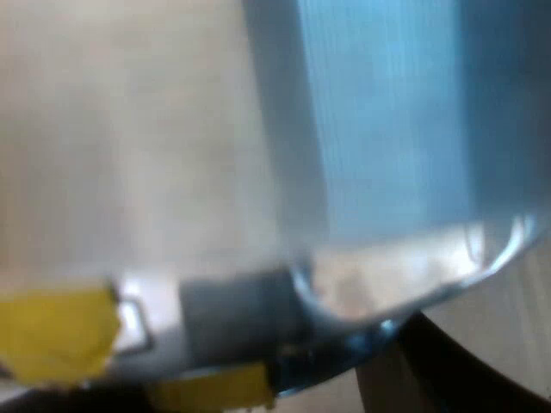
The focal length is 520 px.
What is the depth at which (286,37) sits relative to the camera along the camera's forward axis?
164mm

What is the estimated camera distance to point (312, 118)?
16.1cm

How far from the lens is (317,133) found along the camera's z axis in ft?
0.526

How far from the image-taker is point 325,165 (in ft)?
0.522

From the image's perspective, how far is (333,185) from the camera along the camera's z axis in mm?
158

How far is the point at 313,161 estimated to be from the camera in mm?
159

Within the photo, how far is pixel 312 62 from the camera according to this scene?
0.164 meters

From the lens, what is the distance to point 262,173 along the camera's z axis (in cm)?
15.7
